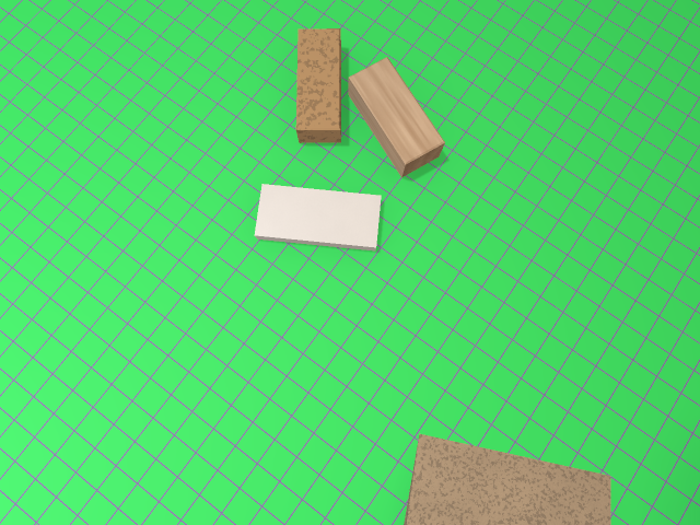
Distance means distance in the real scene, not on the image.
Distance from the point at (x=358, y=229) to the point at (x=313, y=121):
6.3cm
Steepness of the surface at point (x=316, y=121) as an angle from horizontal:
0 deg
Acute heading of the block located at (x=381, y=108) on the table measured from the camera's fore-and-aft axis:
31 deg
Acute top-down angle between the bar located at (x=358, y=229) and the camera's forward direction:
84 deg
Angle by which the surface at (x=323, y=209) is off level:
0 deg
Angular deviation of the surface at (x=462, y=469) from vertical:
80 deg
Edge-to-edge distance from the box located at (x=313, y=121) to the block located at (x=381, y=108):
0.4cm
